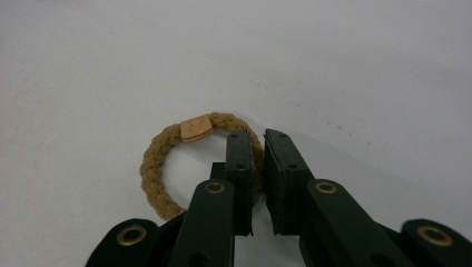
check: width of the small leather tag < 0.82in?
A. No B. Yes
B. Yes

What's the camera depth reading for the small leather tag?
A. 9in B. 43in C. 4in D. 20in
C. 4in

